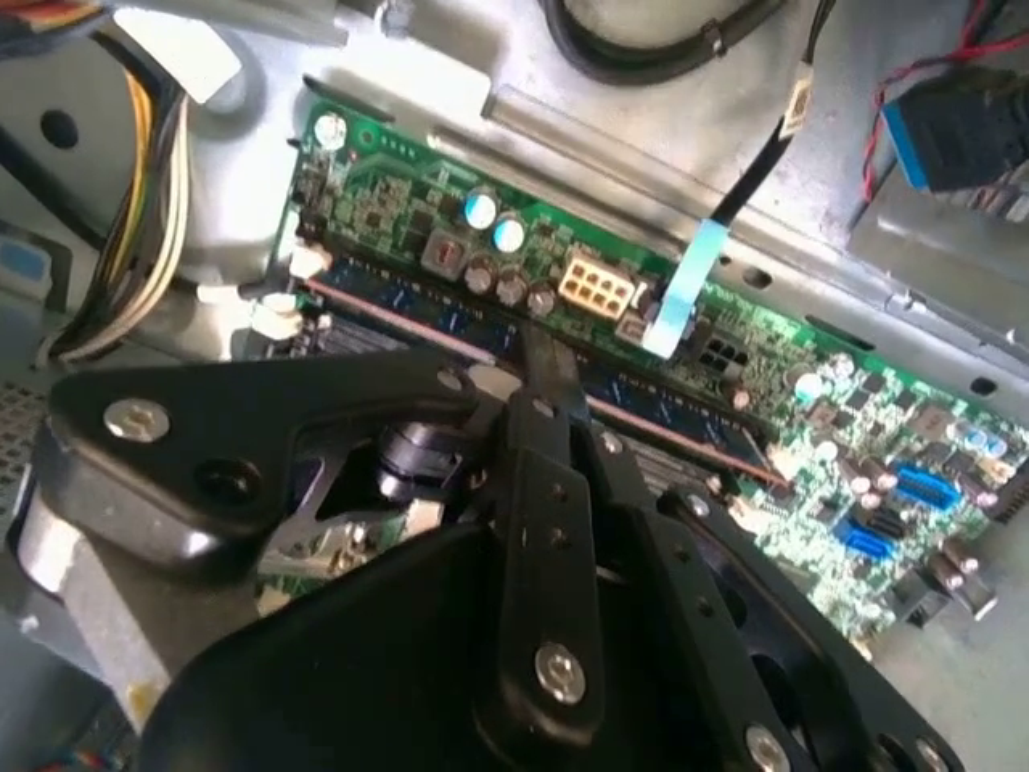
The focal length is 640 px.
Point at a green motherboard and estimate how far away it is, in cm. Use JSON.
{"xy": [859, 467], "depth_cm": 19.8}
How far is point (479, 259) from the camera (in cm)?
16.9
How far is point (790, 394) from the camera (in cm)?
19.1
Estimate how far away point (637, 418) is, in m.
0.17
